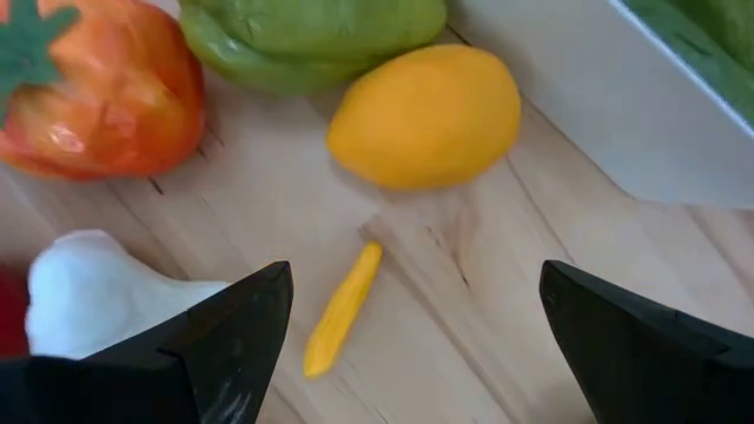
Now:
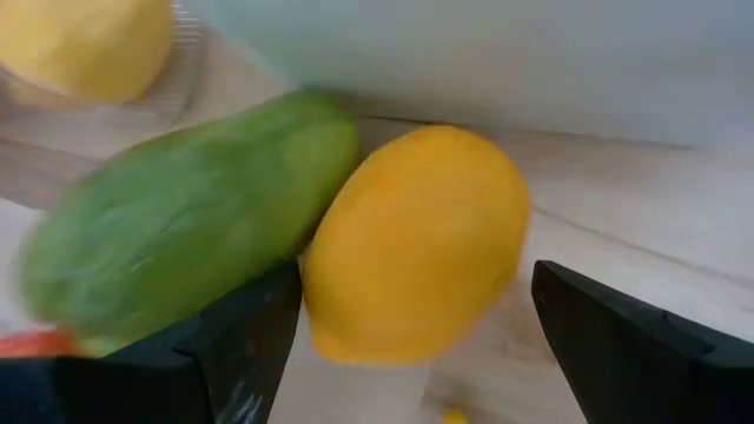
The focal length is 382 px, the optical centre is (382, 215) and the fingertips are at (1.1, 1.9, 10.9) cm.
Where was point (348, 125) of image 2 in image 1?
[443, 17]
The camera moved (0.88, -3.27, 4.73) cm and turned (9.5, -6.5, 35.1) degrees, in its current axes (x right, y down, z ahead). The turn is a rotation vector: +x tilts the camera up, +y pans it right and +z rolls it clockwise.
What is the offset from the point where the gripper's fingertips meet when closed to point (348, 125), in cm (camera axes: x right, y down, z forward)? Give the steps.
Match in image 1: (443, 17)
Lens distortion: small
Without the rotation = (443, 17) rotated by (-9.5, 6.5, -35.1) degrees = (380, 76)
Disparity in y = 76 - 125 = -49 px
Pixels from centre = 76 - 215 = -139 px
Depth = (focal length * move down - pixels from centre * move ahead) / disparity = (382 * (-3.27) - (-139) * 4.73) / (-49) = (-1249.14 - (-657.47)) / (-49) = -591.67 / (-49) = 12.1 cm
Right of the camera = (x - centre x) * depth / focal length = (348 - 382) * 12.1 / 382 = -1.1 cm
Down from the camera = (y - centre y) * depth / focal length = (125 - 215) * 12.1 / 382 = -2.9 cm
Offset = (right, down, depth) - fingertips = (-1.1, -2.9, 12.1) - (1.1, 1.9, 10.9) = (-2.2, -4.8, 1.2) cm
Would the fingertips close on that exact spot? no
